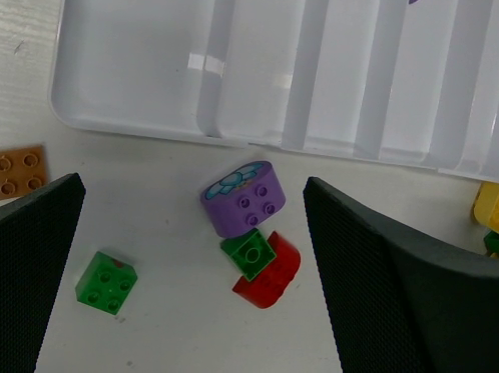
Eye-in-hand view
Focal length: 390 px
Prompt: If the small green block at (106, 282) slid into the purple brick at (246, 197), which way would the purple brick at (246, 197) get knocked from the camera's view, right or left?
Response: Right.

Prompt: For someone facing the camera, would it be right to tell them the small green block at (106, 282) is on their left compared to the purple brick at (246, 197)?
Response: No.

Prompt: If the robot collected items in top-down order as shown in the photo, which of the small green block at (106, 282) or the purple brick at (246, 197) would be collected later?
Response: The small green block.

